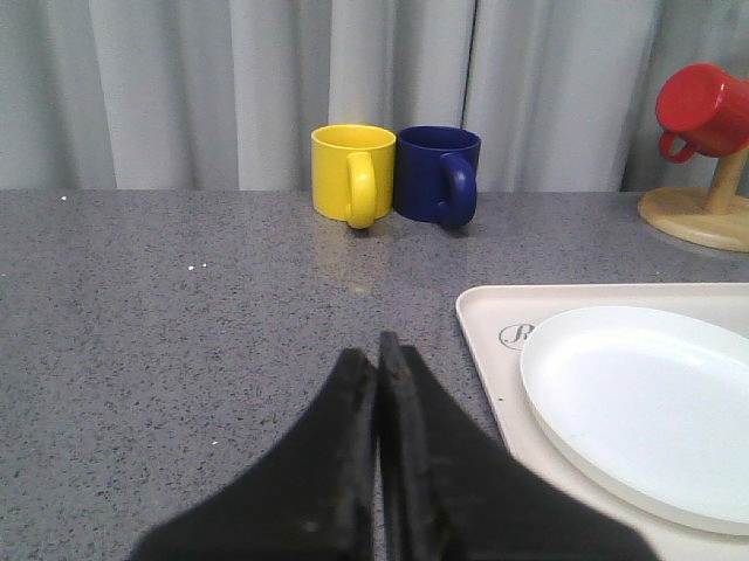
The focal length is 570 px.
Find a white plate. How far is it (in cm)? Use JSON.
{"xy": [638, 390], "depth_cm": 37.5}
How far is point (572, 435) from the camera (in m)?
0.338
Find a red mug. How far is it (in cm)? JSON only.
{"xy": [703, 102], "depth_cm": 51.2}
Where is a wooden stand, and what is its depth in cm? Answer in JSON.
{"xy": [706, 216], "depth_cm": 61.3}
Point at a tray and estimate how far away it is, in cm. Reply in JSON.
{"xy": [497, 316], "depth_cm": 44.9}
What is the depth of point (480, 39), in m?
0.602
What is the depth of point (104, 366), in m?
0.383
